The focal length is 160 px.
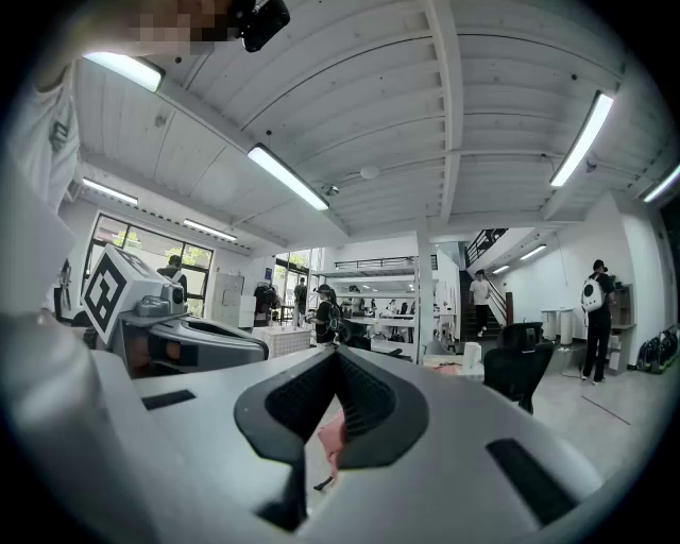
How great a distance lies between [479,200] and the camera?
6.694 ft

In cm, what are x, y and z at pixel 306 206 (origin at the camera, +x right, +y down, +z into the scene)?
(-59.5, -111.5, 270.2)

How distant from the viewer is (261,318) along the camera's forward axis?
4991mm

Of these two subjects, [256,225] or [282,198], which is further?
[256,225]

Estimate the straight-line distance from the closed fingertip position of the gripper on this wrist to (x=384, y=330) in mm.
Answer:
3406

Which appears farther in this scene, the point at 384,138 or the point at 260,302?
the point at 260,302

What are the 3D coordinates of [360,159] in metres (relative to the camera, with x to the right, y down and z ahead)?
(0.245, -1.322, 1.712)

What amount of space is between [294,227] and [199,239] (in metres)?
2.982

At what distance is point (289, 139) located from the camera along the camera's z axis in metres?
1.429

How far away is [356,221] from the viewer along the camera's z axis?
10.574ft

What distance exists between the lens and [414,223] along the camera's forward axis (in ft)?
9.417

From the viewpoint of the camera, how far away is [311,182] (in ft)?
7.003

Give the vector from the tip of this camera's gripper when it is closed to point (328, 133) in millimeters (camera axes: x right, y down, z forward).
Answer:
(-111, -1464, 1266)

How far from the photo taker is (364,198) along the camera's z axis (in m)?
2.462

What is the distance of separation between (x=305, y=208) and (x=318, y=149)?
1274 mm

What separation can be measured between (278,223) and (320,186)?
154.9cm

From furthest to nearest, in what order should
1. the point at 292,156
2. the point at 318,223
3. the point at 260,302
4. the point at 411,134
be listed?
the point at 260,302, the point at 318,223, the point at 292,156, the point at 411,134

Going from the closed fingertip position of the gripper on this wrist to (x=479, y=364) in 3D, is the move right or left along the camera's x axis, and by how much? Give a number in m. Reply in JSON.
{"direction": "right", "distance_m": 1.358}

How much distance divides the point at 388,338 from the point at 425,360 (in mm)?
1486

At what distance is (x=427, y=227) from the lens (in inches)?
108.69

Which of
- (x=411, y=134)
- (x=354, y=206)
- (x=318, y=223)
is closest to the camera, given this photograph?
(x=411, y=134)

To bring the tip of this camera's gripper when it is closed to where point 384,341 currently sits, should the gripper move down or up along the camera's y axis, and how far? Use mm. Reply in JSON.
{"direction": "down", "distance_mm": 1259}

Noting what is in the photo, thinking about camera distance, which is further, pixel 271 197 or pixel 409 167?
pixel 271 197

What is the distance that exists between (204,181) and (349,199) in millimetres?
2324

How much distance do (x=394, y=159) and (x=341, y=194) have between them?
98.8 cm

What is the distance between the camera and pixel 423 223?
9.153 feet

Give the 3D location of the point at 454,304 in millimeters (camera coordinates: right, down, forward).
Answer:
(3325, 1008, 4095)
